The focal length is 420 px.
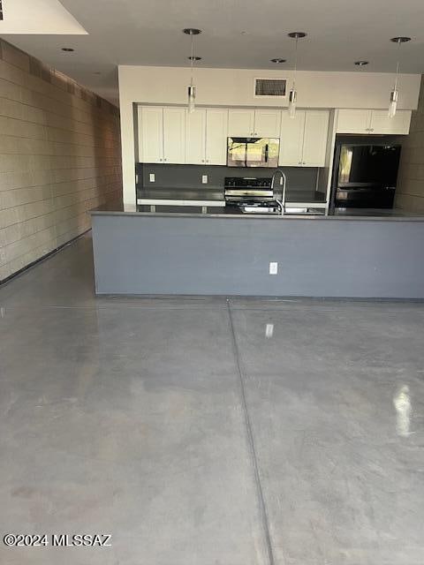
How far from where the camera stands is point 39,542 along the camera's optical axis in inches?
63.9

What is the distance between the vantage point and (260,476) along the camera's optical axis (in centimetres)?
197

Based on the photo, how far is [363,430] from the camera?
2326 millimetres

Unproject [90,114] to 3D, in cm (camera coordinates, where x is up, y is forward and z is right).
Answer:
(326, 812, -235)

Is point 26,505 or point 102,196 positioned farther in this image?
point 102,196

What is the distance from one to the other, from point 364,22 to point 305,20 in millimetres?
508

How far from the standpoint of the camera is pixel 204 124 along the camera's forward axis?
602 centimetres

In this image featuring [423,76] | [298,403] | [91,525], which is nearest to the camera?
[91,525]

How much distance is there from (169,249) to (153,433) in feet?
7.83

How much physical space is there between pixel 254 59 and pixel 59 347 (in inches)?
157

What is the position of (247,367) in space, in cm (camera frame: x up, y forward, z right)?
(-61, 299, 26)

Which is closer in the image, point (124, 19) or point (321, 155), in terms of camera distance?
point (124, 19)

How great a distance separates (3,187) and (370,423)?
14.5ft

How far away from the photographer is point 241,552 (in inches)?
62.6

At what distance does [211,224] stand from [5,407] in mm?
2547

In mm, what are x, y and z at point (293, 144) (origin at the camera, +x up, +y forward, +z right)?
(2029, 6152, 1199)

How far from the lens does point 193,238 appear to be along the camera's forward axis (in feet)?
14.2

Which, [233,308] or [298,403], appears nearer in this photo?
[298,403]

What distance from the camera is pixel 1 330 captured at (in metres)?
3.58

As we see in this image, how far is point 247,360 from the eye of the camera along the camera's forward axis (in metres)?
3.09

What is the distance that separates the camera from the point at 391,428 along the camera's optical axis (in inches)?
92.3

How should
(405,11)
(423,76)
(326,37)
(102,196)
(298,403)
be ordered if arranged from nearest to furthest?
(298,403) < (405,11) < (326,37) < (423,76) < (102,196)

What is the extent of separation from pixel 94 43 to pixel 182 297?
2841 millimetres
